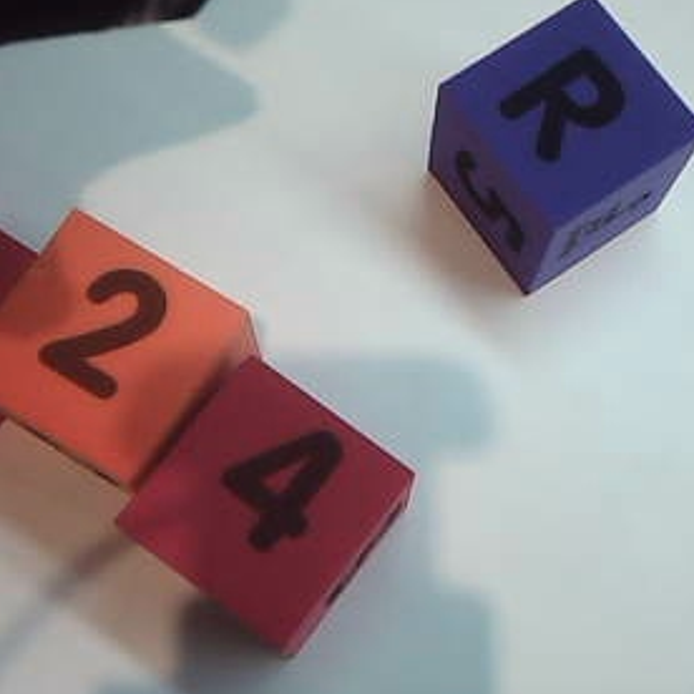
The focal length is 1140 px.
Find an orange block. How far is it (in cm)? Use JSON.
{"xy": [106, 345], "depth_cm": 27.2}
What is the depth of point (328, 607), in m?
0.29
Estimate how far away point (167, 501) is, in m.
0.26
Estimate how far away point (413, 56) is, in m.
0.35
